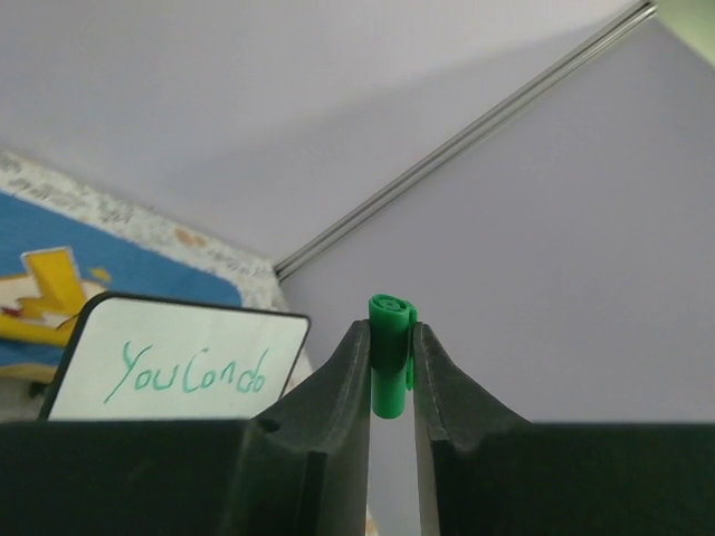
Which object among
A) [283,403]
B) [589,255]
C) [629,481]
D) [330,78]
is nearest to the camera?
[629,481]

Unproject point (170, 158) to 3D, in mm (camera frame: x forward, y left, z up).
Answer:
(771, 286, 170)

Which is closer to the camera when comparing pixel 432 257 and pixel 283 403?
pixel 283 403

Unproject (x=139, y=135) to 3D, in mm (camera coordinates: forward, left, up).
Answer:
(718, 310, 189)

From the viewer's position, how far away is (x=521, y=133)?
94.6cm

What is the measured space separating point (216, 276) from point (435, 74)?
1.682 feet

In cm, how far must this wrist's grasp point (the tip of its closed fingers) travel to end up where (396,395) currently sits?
2.0

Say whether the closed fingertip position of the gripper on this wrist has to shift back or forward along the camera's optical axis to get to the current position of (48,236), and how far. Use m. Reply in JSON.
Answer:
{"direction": "forward", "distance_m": 0.469}

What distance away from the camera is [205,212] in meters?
0.90

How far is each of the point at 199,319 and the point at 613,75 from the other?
2.860 feet

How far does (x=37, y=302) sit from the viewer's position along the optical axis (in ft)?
1.79

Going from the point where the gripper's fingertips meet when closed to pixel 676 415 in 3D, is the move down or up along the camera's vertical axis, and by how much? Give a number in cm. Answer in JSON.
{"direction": "down", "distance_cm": 21.1}

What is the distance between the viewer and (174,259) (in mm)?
792

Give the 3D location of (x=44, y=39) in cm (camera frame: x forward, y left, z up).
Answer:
(57.0, 34.8, 25.5)

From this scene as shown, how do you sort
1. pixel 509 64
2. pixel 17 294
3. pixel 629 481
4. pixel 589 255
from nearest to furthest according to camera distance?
pixel 629 481 → pixel 17 294 → pixel 589 255 → pixel 509 64

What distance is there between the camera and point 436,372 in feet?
0.33

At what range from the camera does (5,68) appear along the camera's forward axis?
1.910 ft

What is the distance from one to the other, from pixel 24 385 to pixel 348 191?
2.167ft

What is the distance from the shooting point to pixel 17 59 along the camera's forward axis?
0.58 metres

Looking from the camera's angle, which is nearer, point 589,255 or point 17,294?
point 17,294

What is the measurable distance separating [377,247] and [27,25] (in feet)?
2.20

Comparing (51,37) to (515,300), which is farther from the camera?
(515,300)

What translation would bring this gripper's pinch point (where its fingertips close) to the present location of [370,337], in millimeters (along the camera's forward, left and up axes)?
(-15, 8, 1)

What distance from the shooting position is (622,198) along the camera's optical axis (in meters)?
0.82

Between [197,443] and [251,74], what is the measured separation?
2.425 feet

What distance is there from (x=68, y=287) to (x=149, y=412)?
0.23m

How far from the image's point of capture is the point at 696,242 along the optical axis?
74.4 centimetres
